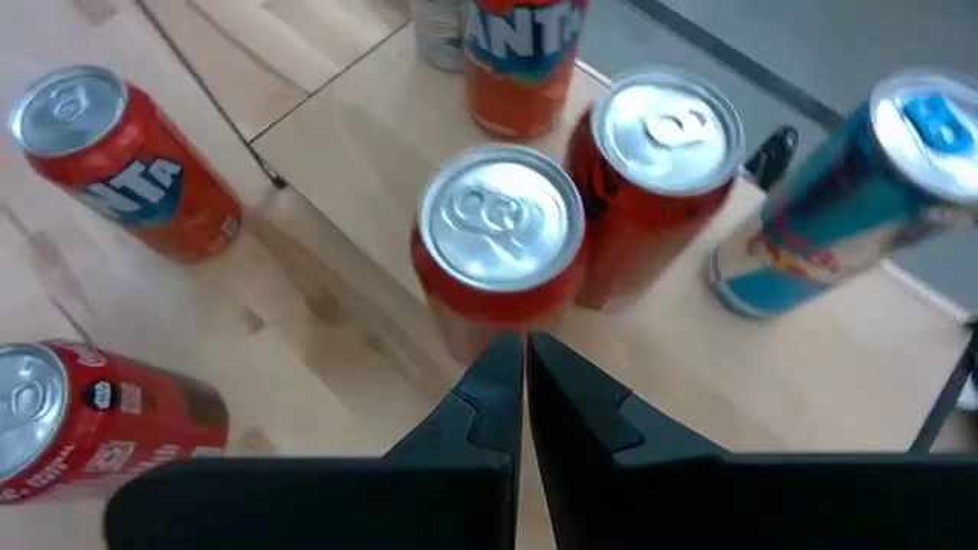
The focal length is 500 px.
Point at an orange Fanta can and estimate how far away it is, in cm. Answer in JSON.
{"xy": [124, 153], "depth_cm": 24.2}
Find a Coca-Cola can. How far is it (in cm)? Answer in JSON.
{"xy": [657, 153], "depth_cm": 17.3}
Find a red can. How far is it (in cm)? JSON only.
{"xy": [500, 236], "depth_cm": 16.2}
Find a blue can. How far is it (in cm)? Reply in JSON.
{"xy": [856, 200], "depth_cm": 17.5}
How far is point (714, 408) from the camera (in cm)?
26.2
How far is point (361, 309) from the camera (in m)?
0.327
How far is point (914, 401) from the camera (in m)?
0.261
